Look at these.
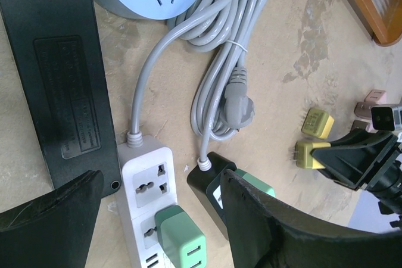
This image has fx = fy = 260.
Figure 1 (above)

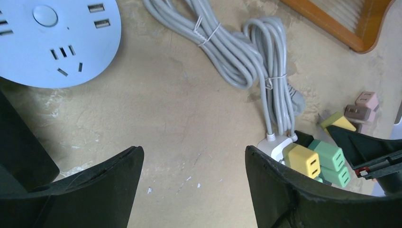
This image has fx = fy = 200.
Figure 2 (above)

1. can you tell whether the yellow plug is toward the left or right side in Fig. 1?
Right
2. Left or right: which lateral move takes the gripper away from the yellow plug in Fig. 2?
Left
